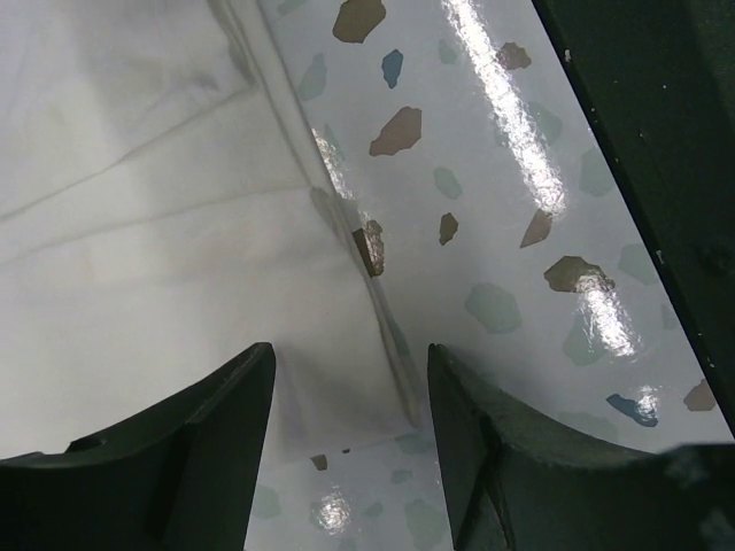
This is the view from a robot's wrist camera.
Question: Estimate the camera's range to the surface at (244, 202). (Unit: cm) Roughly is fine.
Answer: ~16 cm

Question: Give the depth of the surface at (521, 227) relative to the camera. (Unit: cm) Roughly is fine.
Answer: ~14 cm

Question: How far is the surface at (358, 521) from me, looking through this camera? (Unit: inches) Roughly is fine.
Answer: ~6 in

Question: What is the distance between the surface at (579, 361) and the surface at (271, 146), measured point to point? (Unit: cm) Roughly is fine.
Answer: ~13 cm

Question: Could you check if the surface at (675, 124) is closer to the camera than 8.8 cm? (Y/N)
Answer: N

